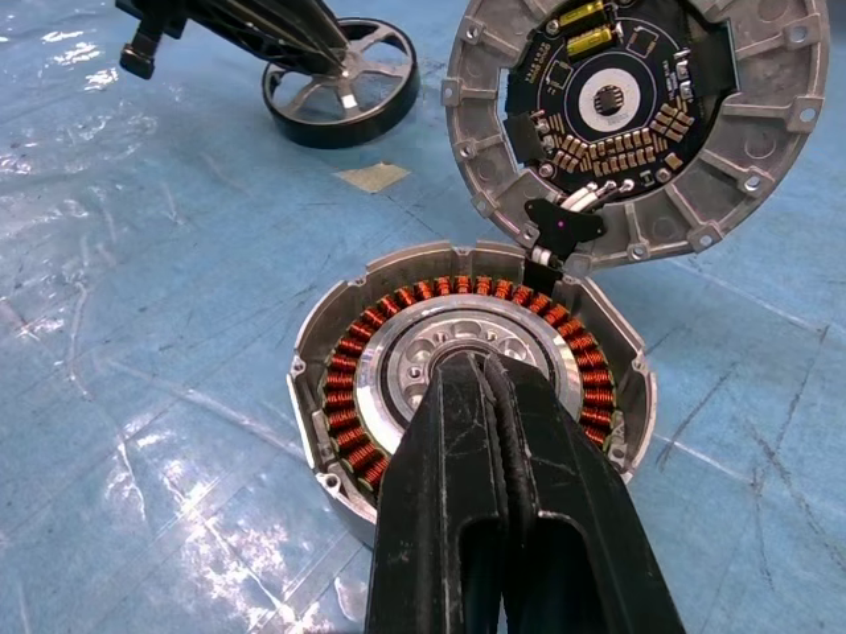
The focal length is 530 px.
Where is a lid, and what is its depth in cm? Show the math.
Location: (665, 108)
Edges: (451, 138), (807, 138)
Apparent size = 807 − 451 = 356 px
True size ≈ 9.0 cm
Depth = focal length × true size ÷ apparent size = 530 × 9.0 ÷ 356 = 13.4 cm
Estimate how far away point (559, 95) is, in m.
0.146
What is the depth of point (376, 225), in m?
0.228
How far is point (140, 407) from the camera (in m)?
0.174
